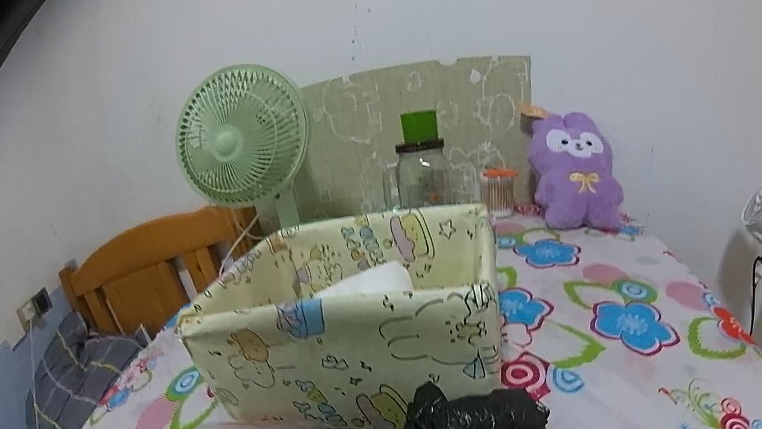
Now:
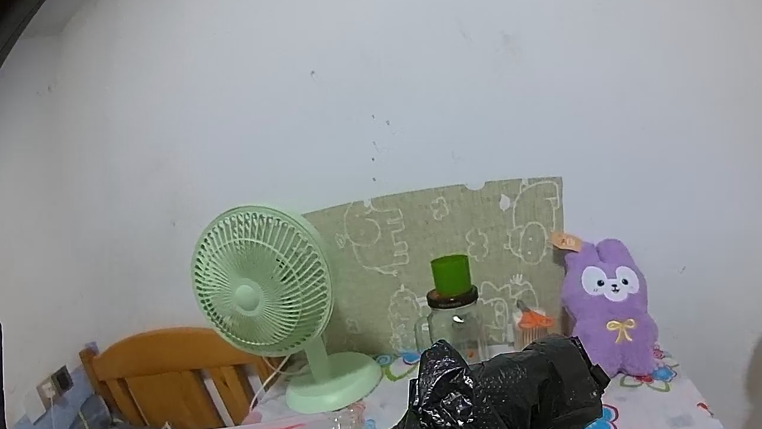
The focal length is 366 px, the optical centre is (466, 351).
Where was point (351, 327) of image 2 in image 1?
[323, 196]
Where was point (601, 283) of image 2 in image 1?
[565, 142]
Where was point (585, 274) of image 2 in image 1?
[550, 135]
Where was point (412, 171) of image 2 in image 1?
[389, 50]
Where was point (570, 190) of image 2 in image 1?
[540, 71]
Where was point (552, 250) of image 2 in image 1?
[519, 119]
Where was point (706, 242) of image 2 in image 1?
[675, 128]
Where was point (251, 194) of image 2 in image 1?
hidden
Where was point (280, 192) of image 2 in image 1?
hidden
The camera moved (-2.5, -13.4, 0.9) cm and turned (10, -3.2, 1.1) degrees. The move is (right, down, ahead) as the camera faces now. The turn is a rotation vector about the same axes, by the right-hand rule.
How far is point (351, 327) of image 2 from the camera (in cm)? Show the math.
Match in image 1: (323, 196)
Lens distortion: too large to triangulate
Estimated depth ~ 66.4 cm
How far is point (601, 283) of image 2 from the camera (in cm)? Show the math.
Match in image 1: (565, 142)
Lens distortion: too large to triangulate
Estimated depth ~ 50.3 cm
